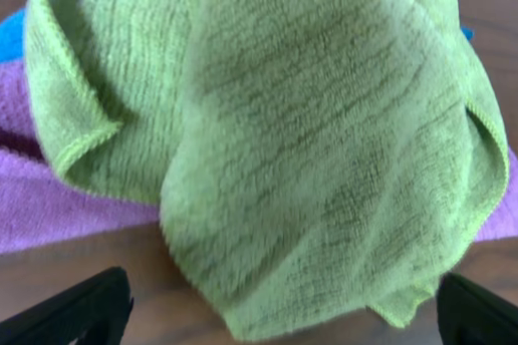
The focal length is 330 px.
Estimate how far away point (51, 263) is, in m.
0.14
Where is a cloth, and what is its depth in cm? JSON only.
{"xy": [314, 150], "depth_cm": 11.1}
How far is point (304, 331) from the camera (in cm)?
17.2
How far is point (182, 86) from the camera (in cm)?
10.8
